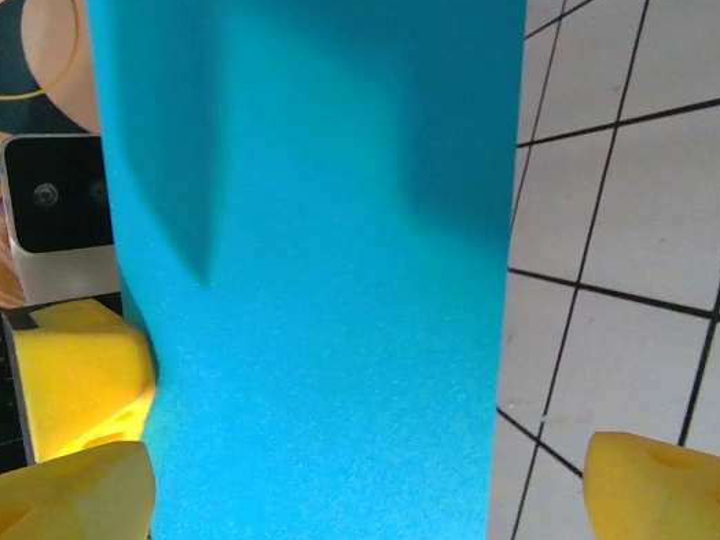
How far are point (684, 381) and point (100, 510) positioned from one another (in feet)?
0.82

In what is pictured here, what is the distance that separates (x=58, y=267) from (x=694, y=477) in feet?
0.66

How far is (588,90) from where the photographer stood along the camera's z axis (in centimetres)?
36.5

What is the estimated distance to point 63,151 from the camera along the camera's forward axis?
19.4cm

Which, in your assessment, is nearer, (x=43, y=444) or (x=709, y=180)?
(x=43, y=444)

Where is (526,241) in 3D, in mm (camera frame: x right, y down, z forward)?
(124, -21, 404)

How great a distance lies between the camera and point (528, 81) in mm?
450

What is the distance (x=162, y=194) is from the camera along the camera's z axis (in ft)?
0.38

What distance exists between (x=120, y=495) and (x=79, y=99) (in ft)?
2.42

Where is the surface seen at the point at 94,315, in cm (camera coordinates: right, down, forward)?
(-7.4, 1.3, 15.0)

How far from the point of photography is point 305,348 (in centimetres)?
11.0

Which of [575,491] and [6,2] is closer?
[575,491]

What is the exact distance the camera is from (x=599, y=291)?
31.5cm

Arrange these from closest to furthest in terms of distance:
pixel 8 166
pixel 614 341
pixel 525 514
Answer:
1. pixel 8 166
2. pixel 614 341
3. pixel 525 514

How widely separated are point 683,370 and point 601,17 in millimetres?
249

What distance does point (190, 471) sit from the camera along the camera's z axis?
0.13m

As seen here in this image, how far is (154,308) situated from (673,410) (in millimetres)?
234

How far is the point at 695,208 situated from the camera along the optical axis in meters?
0.26

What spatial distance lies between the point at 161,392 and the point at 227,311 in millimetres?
34

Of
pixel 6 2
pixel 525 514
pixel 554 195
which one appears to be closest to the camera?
pixel 525 514

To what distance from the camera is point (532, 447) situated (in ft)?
1.13

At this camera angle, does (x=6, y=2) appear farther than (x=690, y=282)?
Yes

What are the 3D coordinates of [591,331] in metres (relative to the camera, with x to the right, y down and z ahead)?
(0.133, 0.036, 0.313)
